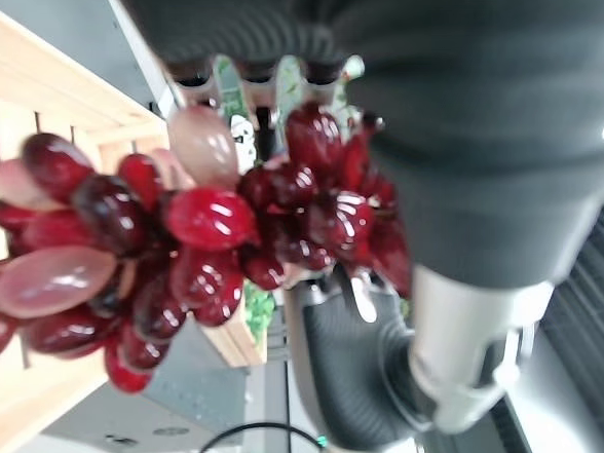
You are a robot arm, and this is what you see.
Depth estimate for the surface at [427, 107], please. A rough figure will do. 0.06 m.
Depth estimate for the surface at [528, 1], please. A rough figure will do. 0.04 m.
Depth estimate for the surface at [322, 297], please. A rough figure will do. 0.19 m.
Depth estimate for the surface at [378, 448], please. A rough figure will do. 0.17 m.
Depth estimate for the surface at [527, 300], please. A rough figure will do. 0.07 m.
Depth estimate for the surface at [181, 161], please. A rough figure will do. 0.13 m.
